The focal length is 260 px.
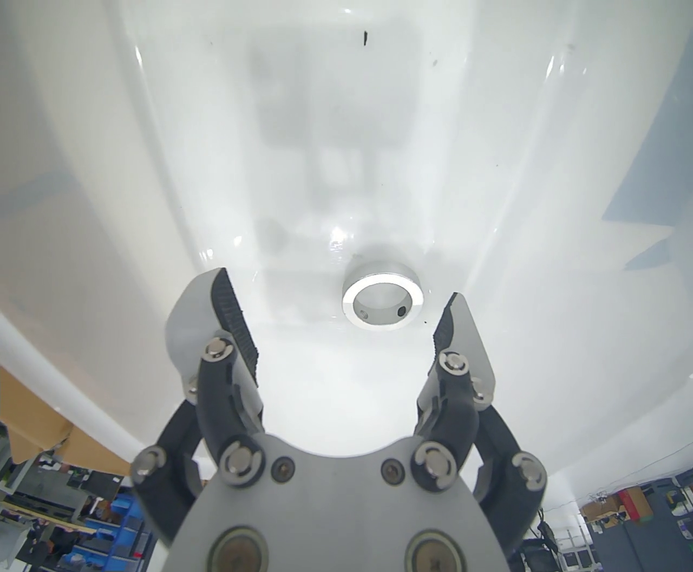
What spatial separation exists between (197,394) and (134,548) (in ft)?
19.849

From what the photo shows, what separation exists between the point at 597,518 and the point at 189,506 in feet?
17.400

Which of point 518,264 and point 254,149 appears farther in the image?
point 518,264

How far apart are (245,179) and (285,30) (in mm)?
62

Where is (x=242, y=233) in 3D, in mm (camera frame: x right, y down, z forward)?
(-55, -32, 149)

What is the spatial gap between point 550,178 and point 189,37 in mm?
171

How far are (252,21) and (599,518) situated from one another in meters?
5.434

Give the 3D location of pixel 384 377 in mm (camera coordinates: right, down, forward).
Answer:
(43, 81, 238)

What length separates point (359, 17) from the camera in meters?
0.089

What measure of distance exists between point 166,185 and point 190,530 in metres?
0.147

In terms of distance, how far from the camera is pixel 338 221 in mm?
141

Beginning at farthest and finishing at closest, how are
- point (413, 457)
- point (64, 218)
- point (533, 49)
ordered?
1. point (64, 218)
2. point (533, 49)
3. point (413, 457)

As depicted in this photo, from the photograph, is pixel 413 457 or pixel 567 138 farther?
pixel 567 138

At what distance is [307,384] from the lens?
0.250m

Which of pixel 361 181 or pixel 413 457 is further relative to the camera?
pixel 361 181

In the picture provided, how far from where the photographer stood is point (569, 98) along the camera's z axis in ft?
0.327

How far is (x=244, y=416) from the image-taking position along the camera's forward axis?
7.2 cm

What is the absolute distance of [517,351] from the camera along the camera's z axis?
20.7 centimetres

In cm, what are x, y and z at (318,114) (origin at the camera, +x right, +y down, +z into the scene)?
(-0.9, -7.6, 11.0)

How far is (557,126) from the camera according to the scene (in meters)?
0.107

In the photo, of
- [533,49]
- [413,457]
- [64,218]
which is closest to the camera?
[413,457]

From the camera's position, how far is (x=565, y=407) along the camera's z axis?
28.1 centimetres

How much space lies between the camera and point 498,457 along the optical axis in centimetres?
7.0
